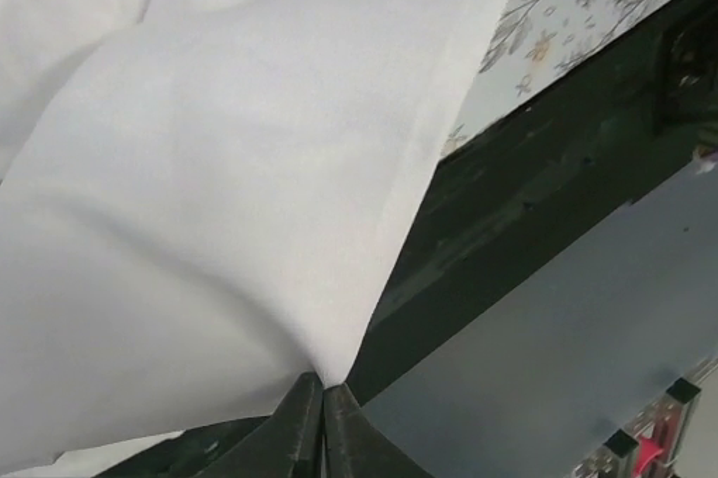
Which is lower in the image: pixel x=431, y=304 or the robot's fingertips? the robot's fingertips
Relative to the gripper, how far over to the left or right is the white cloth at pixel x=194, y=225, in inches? 1.5 in left
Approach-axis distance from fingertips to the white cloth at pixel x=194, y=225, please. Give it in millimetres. 48 mm
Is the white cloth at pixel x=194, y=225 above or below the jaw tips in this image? above
